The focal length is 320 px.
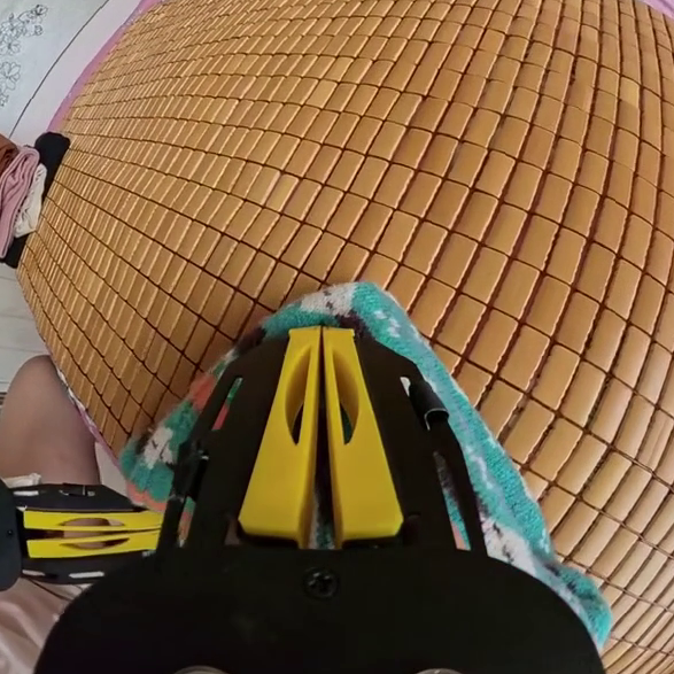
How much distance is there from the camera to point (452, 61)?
24.3 centimetres

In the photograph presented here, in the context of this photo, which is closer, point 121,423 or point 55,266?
point 121,423

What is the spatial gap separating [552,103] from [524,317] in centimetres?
20.4

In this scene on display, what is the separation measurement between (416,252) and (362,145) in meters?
0.121

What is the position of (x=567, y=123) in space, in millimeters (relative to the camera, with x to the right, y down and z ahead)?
(203, -183, 201)

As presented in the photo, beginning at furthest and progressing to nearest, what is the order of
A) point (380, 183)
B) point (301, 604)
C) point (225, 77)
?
point (225, 77)
point (380, 183)
point (301, 604)

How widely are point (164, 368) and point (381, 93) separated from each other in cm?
36.0

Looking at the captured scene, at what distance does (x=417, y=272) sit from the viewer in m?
0.237

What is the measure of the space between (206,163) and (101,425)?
35.6cm

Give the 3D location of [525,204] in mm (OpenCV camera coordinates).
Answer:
(146, -100, 213)

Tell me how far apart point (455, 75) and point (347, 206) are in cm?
18.0

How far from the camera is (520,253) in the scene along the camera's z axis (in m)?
0.211

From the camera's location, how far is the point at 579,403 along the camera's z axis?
0.606ft

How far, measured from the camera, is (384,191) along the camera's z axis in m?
0.255

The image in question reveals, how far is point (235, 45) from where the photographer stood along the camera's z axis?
352mm

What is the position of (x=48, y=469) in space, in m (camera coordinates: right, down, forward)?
(-0.456, 0.214, 0.363)

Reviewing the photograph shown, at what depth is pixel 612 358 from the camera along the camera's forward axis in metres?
0.179

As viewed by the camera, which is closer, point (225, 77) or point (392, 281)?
point (392, 281)

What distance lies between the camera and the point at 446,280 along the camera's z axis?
0.229m

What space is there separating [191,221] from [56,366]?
355mm

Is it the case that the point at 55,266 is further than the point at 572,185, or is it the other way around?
the point at 55,266

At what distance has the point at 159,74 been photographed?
1.370 ft

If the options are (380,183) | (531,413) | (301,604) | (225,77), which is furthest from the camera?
(225,77)
